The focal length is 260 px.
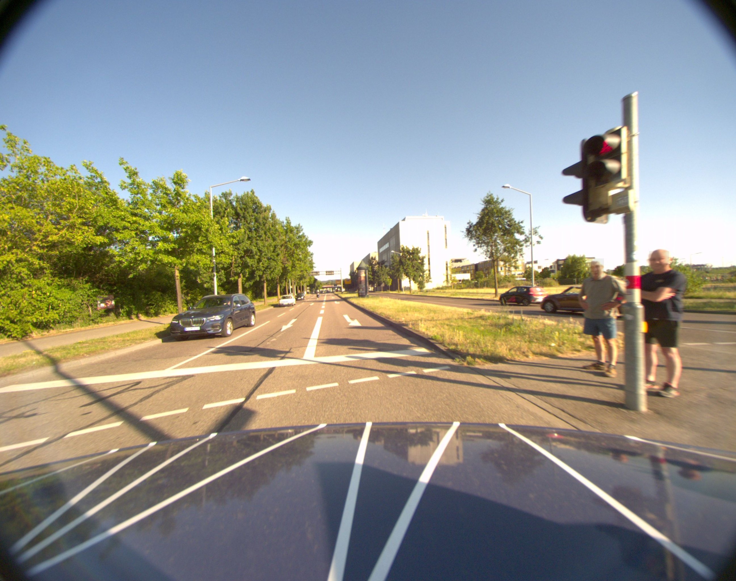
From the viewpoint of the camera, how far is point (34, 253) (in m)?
10.7

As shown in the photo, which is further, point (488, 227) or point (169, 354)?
point (488, 227)

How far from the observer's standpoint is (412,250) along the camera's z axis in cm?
5497

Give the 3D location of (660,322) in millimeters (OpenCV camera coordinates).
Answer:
(3478, 352, 3092)

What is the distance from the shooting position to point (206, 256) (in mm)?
17127

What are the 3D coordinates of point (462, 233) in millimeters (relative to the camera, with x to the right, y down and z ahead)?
(10517, -6752, 29172)

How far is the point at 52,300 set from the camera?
1124 centimetres

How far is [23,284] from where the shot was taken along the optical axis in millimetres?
10945

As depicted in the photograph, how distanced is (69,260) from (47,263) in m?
0.92

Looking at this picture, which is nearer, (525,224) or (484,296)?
(525,224)

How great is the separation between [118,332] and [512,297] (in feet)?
81.0

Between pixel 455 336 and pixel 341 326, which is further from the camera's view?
pixel 341 326

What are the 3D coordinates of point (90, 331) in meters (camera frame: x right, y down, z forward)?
(-14.54, 1.99, 13.49)

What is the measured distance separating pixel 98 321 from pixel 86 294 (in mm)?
1704

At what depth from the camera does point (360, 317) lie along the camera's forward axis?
50.3 ft

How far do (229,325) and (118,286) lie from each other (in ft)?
39.8

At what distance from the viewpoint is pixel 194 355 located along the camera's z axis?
7821 millimetres

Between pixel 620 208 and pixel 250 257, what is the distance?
25.3 meters

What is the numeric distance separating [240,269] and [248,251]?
1.75 metres

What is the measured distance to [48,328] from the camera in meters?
12.2

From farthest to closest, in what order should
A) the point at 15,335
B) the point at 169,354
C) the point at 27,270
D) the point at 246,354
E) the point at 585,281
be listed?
the point at 27,270 > the point at 15,335 > the point at 169,354 > the point at 246,354 > the point at 585,281

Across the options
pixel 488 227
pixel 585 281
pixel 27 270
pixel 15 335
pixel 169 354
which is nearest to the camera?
pixel 585 281

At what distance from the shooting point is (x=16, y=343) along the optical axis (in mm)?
10497
